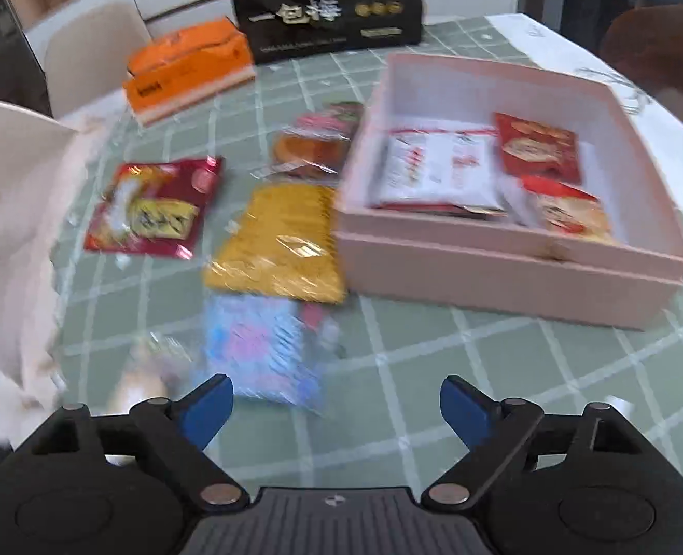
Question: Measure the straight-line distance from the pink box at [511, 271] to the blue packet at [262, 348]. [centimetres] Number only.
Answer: 13.5

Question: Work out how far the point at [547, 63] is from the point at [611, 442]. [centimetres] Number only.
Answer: 49.4

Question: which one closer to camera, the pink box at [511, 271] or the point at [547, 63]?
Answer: pink box at [511, 271]

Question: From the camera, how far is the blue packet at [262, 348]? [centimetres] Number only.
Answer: 20.2

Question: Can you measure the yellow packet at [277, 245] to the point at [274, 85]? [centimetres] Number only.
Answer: 26.6

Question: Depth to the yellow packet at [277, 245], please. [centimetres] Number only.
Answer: 22.9

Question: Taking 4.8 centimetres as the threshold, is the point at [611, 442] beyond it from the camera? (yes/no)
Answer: yes

